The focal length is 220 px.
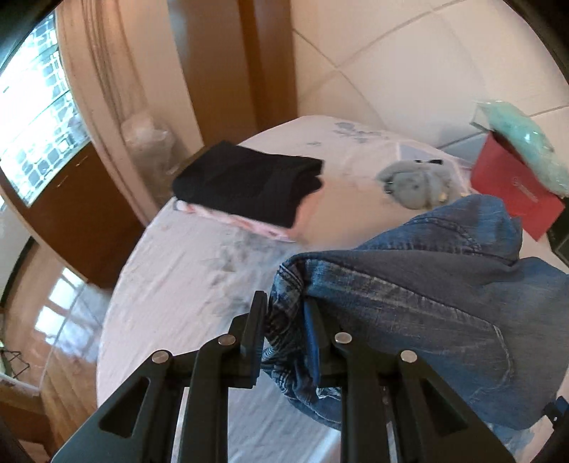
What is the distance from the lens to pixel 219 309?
0.27 m

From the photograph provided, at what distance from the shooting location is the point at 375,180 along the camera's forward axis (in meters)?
0.39

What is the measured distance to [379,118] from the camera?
0.61 m

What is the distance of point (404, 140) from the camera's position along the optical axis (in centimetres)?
48.8

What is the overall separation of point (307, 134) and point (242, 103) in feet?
0.99

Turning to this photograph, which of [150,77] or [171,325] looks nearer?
[171,325]

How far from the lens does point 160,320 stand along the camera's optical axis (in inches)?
10.18

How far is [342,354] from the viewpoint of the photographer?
0.07m

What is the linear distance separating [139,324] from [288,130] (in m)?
0.55

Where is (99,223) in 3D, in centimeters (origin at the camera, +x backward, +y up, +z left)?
(-99.9, 12.0, 112.9)

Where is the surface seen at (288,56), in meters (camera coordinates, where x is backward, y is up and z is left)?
(-0.517, 0.598, -0.018)

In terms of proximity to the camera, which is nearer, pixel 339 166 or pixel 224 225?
pixel 224 225

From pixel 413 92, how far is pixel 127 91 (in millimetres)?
1399

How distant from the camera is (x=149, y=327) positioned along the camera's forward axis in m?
0.25

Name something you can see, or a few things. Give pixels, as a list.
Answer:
- denim garment [426, 295]

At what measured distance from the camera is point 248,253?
0.31 m

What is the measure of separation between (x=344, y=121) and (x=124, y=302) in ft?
2.24
